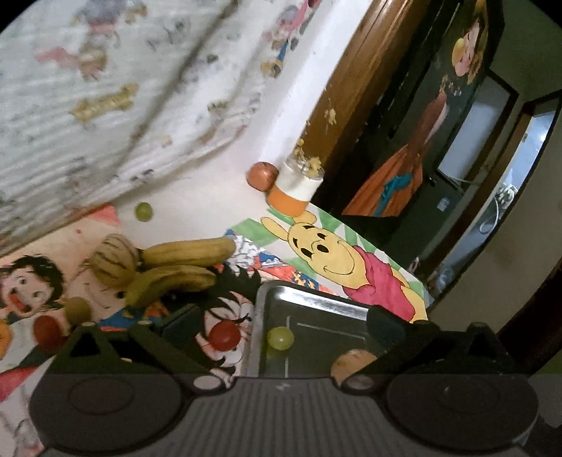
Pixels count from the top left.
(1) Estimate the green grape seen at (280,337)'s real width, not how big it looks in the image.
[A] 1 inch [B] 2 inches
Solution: A
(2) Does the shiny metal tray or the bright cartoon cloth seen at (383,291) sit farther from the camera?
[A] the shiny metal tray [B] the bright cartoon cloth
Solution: B
